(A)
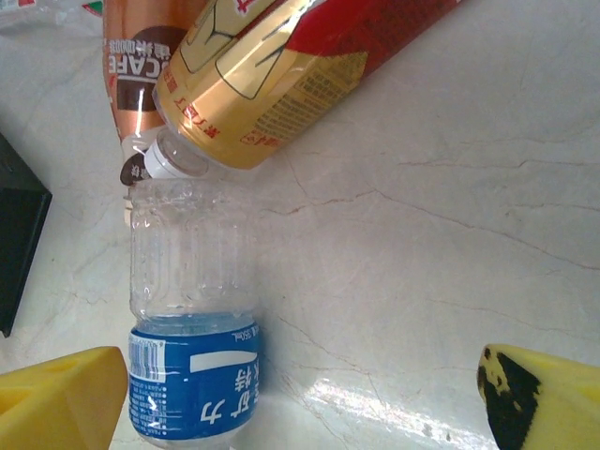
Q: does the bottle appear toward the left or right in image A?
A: left
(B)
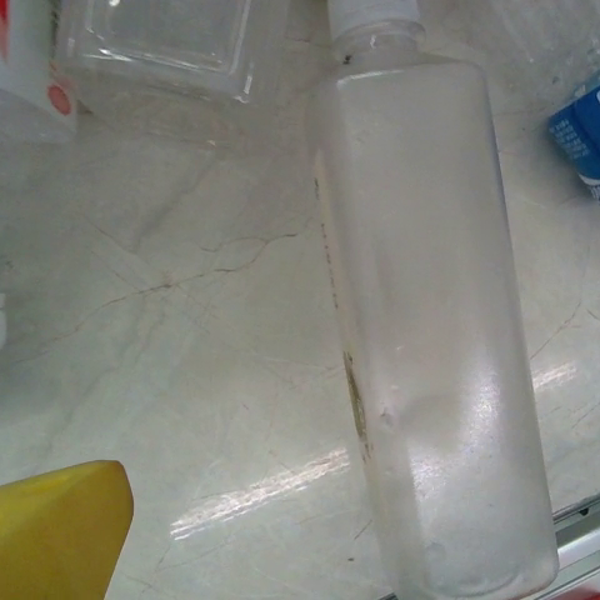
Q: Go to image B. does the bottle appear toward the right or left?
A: right
